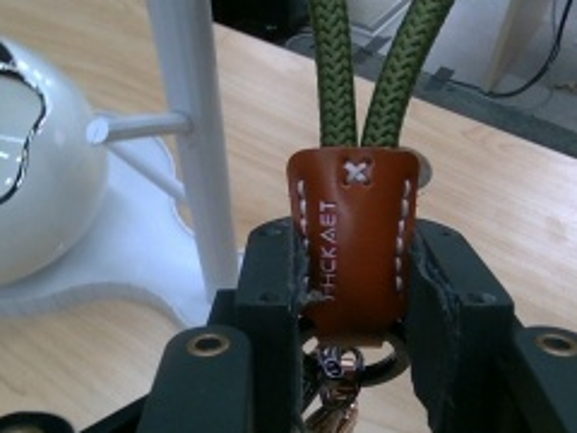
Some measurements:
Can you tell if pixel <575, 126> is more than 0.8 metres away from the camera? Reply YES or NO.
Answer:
YES.
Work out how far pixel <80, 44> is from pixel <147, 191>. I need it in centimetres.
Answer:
~22.2 centimetres.
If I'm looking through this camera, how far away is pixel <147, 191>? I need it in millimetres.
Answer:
~344 millimetres.
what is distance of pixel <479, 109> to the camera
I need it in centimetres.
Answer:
~152.9 centimetres.
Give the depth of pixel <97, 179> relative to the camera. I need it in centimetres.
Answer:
~27.9 centimetres.
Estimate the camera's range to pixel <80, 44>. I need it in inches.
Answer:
~19.2 inches.
